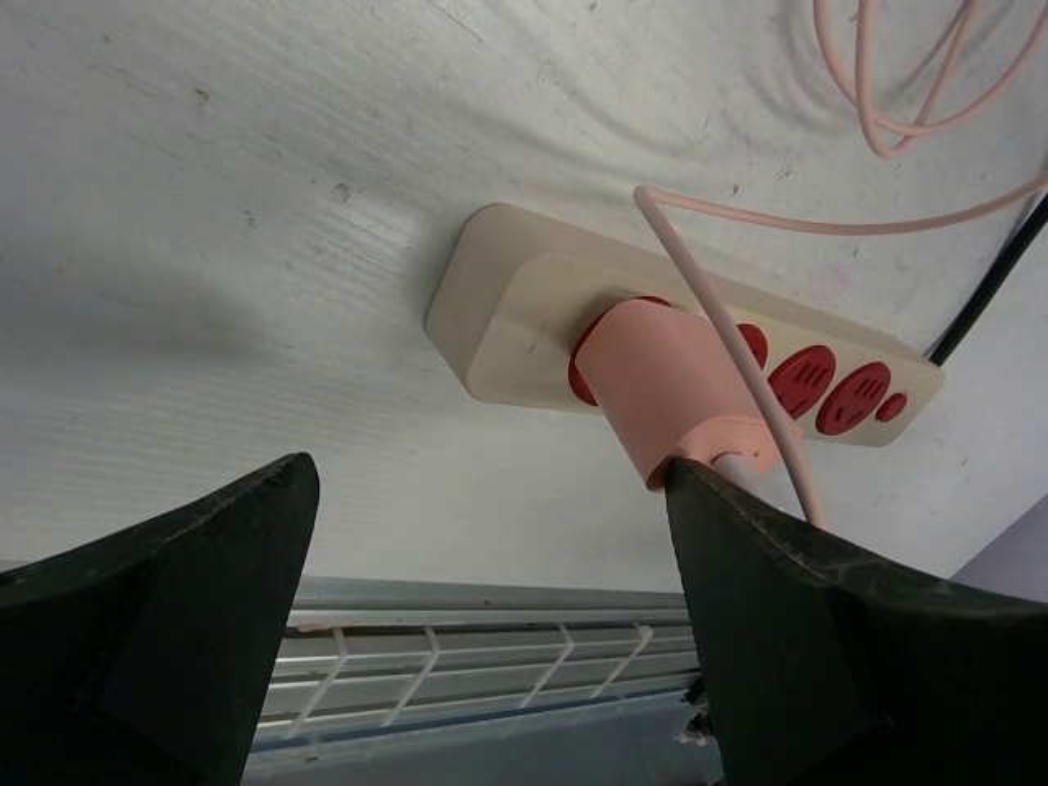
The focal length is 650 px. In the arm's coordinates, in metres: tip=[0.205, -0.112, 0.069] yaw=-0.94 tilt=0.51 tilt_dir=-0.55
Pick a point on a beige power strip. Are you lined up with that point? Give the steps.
Beige power strip: at (529, 279)
Going straight down, the gripper lands at: (406, 346)
Offset right in the image ≈ 0.024 m
Offset up in the image ≈ 0.031 m
Image right, in the arm's axes = (cos(yaw), sin(yaw)) = (cos(-0.94), sin(-0.94)) = (0.590, -0.808)
Image up, in the arm's axes = (-sin(yaw), cos(yaw)) = (0.808, 0.590)
Move = offset right × image right + offset up × image up = 0.024 × (0.590, -0.808) + 0.031 × (0.808, 0.590) = (0.039, -0.001) m
Goal = tip + move = (0.205, -0.112) + (0.039, -0.001) = (0.244, -0.113) m
Length of the move = √(0.039² + (-0.001)²) = 0.039 m
Lined up (within 0.02 m)? 0.039 ≥ 0.02, so no
